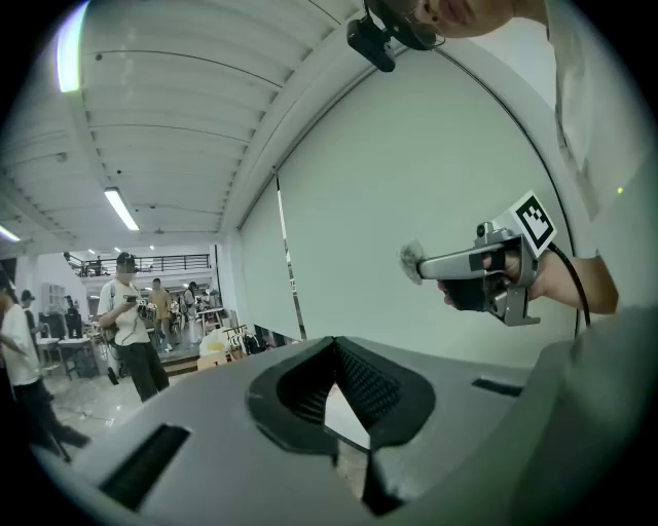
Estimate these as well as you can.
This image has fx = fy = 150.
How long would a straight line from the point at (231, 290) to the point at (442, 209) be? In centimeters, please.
325.3 cm

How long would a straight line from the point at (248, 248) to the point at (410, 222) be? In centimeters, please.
242.1 cm

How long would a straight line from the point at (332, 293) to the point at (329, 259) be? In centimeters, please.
24.1 cm

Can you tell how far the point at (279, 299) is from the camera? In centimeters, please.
163.8 cm

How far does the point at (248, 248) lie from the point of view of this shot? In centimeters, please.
237.7 cm

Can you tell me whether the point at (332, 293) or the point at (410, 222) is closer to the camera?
the point at (410, 222)

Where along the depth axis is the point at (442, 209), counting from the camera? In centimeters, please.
57.5 cm

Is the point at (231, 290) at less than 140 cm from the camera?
no

